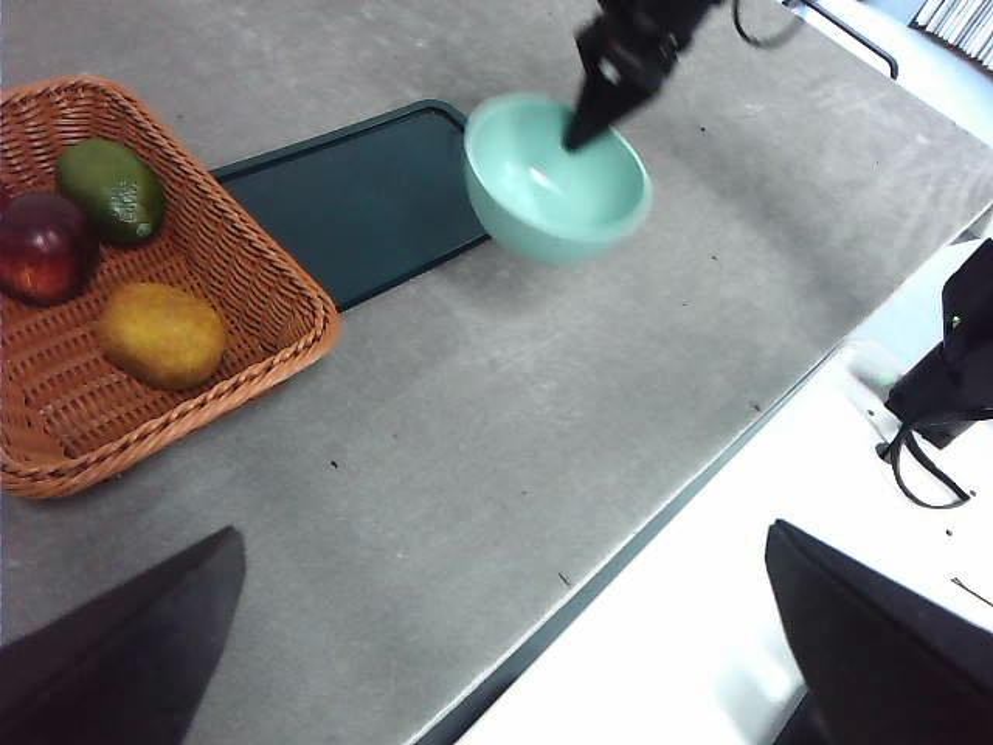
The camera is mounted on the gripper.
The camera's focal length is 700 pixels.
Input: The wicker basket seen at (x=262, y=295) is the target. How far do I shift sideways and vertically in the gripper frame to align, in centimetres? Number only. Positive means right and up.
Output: [-15.8, -4.1]
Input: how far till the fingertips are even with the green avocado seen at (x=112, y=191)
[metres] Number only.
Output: 0.355
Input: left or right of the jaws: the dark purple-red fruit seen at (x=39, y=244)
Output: left
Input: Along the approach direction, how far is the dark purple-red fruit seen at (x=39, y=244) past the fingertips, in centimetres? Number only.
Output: 30.5
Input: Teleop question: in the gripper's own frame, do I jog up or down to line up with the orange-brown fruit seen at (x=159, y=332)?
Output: down
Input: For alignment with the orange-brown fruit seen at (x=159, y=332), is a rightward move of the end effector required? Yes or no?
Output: no
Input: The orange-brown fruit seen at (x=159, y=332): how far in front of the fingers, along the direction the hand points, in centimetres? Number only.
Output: 27.9
